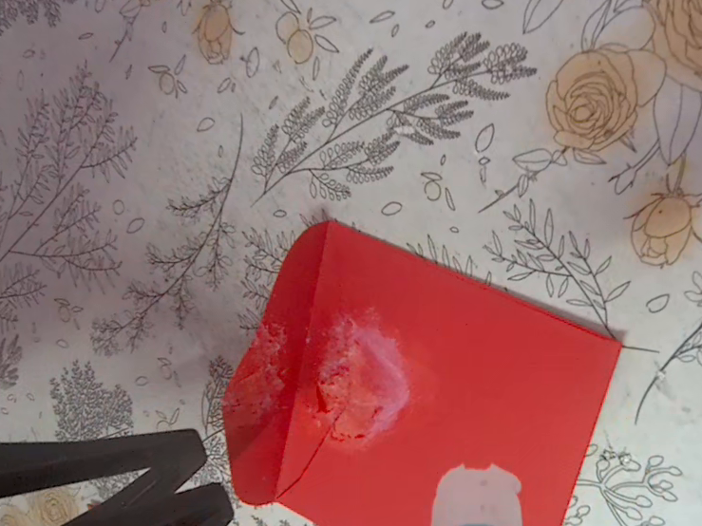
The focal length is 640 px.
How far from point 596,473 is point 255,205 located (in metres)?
0.149

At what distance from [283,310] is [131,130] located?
0.096m

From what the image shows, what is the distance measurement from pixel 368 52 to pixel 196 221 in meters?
0.093

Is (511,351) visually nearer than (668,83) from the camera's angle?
No

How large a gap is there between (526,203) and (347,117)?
0.068m

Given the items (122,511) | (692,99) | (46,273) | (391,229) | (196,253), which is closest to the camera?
(692,99)

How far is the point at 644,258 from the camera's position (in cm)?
17.0

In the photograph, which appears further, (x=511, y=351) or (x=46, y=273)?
(x=46, y=273)

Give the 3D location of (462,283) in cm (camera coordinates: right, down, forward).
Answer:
(3.6, 0.6, 20.2)

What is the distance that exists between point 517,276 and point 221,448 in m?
0.146

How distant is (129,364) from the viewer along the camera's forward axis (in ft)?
0.949

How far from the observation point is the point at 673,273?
0.544 ft

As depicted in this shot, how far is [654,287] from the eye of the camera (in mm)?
169

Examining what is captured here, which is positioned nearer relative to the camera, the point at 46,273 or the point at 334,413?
the point at 334,413

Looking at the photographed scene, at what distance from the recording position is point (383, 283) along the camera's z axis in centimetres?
21.8

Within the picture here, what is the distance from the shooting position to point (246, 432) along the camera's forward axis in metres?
0.238

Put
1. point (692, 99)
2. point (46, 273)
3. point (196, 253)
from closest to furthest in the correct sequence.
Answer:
point (692, 99) → point (196, 253) → point (46, 273)

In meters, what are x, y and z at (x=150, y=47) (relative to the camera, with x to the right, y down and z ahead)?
(-0.071, -0.073, 0.267)

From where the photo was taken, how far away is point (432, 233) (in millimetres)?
207

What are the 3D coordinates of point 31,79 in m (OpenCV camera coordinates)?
(-0.127, -0.068, 0.301)

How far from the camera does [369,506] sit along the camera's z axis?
228 millimetres

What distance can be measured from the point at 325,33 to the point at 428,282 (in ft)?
0.275

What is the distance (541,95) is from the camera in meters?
0.184
